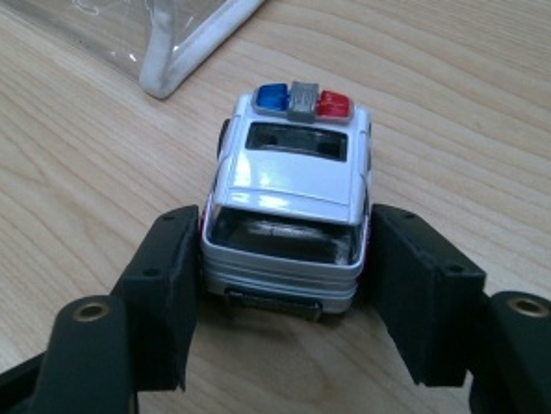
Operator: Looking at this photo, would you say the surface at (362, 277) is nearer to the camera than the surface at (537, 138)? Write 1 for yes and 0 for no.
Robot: 1
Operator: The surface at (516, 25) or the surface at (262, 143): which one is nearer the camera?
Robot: the surface at (262, 143)
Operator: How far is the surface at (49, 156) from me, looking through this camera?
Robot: around 0.130 m
